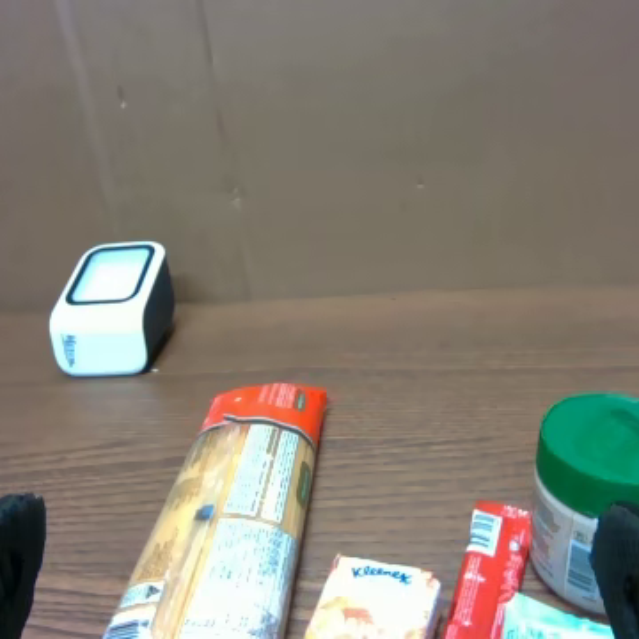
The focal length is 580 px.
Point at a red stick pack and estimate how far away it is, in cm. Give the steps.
Position in the image: (490, 579)
Edges: (462, 568), (520, 582)
Apparent size = √((520 − 462)² + (582 − 568)²) = 60 px
Actual size ≈ 2.8 cm
Distance = focal length × actual size / apparent size = 580 × 2.8 / 60 = 27.1 cm
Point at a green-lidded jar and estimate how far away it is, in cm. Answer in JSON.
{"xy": [616, 453], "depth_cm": 24.9}
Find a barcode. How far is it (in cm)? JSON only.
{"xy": [487, 522], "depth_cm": 31.4}
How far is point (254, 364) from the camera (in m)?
0.521
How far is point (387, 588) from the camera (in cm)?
26.1
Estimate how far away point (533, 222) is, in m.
0.585
